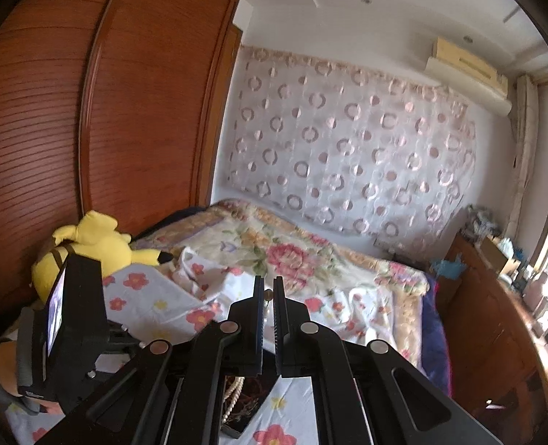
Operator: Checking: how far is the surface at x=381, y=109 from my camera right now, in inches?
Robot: 60.3 in
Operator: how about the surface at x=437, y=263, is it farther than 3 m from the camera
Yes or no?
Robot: No
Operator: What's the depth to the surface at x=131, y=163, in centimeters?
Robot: 80.3 cm
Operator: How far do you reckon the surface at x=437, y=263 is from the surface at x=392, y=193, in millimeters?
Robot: 707 mm
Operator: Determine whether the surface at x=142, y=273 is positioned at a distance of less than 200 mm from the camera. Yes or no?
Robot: No
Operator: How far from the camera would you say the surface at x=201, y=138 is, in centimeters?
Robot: 116.3 cm
